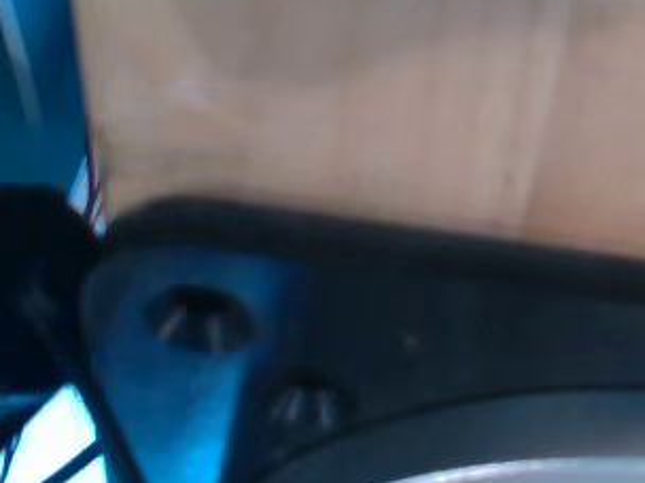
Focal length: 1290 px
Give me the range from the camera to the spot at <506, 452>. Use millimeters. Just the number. 134
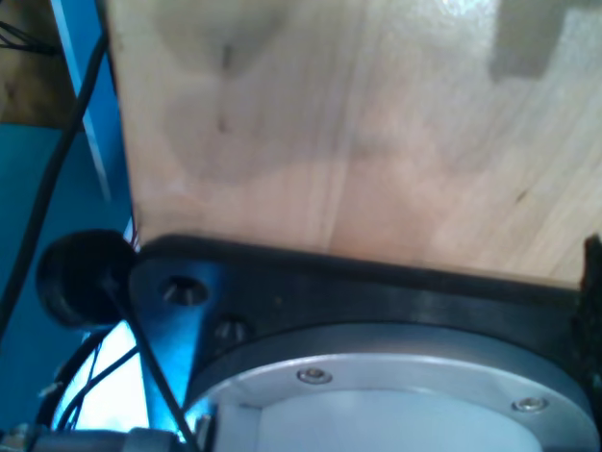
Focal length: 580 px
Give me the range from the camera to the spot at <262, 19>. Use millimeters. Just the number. 81
